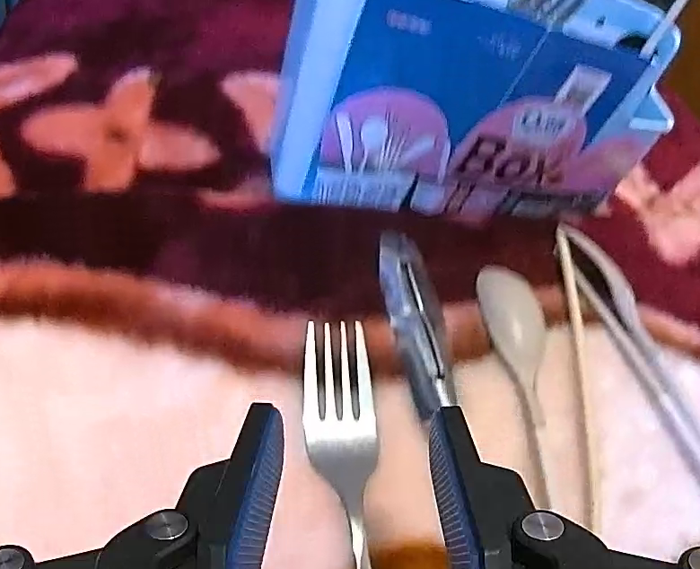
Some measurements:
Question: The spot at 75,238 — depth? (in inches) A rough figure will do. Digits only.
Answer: 8

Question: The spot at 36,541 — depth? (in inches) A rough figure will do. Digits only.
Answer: 5

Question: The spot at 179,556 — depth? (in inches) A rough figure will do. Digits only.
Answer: 3

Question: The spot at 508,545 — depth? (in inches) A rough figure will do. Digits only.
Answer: 3

